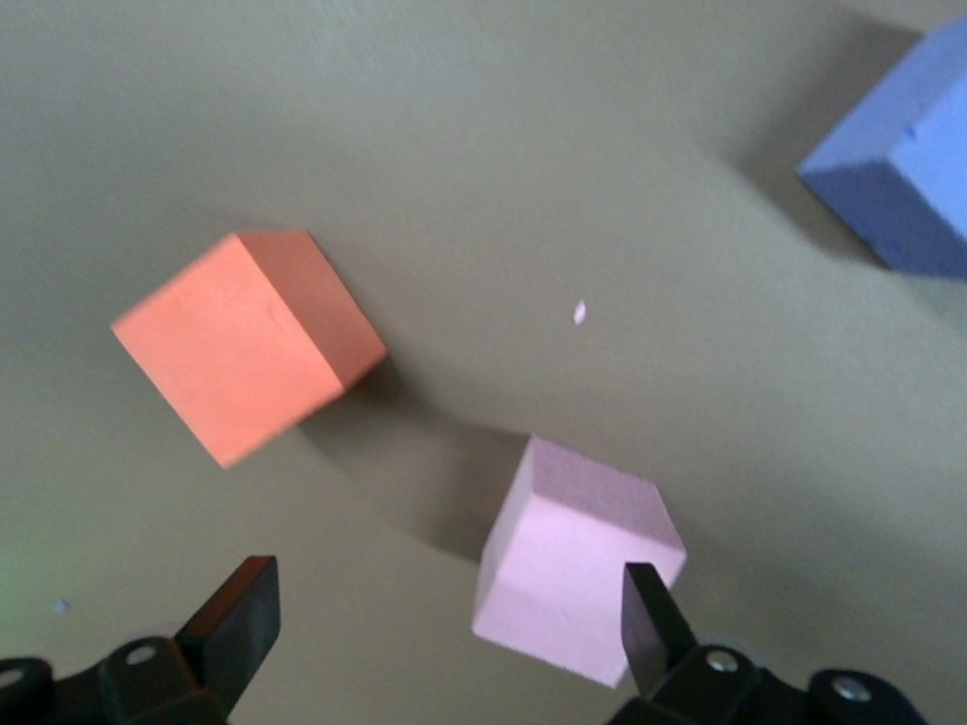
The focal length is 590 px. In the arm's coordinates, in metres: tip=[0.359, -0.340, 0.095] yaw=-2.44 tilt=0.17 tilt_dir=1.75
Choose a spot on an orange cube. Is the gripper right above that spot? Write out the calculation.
Orange cube: at (242, 363)
Where the gripper would land: (484, 454)
Gap right in the image ≈ -0.074 m
Gap up in the image ≈ 0.056 m
Image right, in the arm's axes = (cos(yaw), sin(yaw)) = (cos(-2.44), sin(-2.44)) = (-0.764, -0.645)
Image up, in the arm's axes = (-sin(yaw), cos(yaw)) = (0.645, -0.764)
Move = gap right * image right + gap up * image up = -0.074 * (-0.764, -0.645) + 0.056 * (0.645, -0.764) = (0.093, 0.005) m
New position = tip + move = (0.359, -0.340) + (0.093, 0.005) = (0.452, -0.335) m
Distance to move = sqrt(0.093^2 + 0.005^2) = 0.093 m
Lined up (within 0.02 m)? 0.093 >= 0.02, so no
